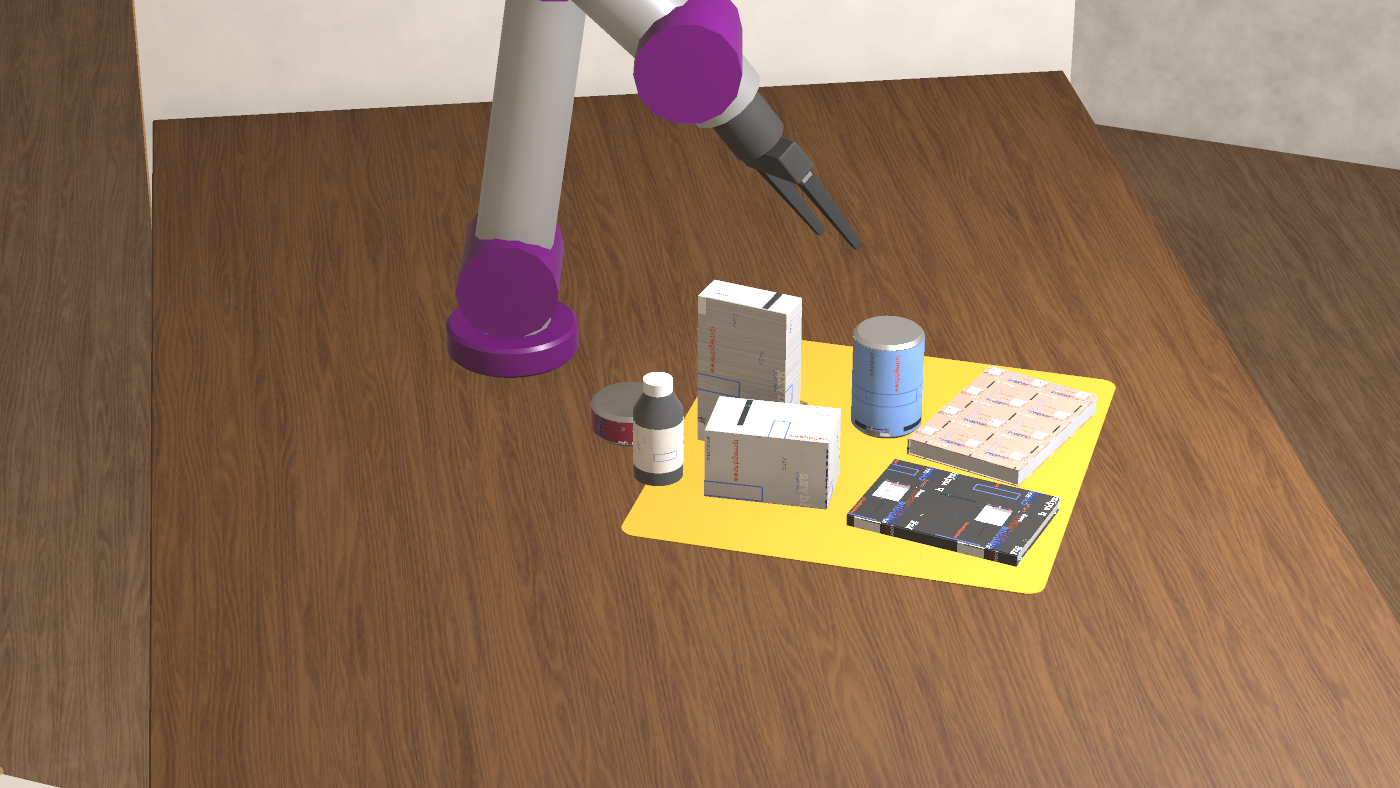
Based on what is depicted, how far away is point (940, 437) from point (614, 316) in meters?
0.463

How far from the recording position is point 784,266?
12.472 ft

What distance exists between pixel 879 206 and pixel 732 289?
2.005 ft

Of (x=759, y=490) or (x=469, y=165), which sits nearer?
(x=759, y=490)

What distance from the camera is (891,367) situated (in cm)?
340.0

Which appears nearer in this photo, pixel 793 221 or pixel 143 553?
pixel 793 221

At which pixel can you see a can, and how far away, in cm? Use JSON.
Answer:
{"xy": [887, 377], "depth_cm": 340.5}

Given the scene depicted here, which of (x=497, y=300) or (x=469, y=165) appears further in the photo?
(x=469, y=165)

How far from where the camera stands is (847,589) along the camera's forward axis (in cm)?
318.7

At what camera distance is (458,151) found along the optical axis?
4.079m

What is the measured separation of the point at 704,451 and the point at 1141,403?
1.670 ft

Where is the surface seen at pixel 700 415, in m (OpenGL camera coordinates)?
(0.001, -0.022, -3.426)

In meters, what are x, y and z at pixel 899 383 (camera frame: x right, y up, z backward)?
(0.206, 0.011, -3.410)

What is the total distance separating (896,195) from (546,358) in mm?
607

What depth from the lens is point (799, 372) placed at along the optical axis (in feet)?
11.135

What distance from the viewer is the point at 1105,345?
363.2cm

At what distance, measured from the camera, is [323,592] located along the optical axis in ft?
10.433

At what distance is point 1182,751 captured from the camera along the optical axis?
2950 mm

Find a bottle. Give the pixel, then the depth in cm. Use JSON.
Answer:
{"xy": [658, 432], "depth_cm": 332.7}
